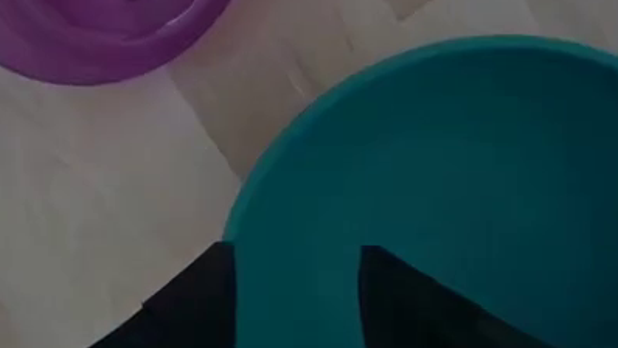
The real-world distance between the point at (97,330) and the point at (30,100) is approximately 0.115 m.
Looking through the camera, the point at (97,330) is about 0.236 m away.
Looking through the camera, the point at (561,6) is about 0.207 m away.
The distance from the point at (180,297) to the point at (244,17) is 0.155 m.
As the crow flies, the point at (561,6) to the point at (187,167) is 0.163 m.
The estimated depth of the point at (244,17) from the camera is 0.205 m.
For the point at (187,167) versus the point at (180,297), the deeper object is the point at (187,167).
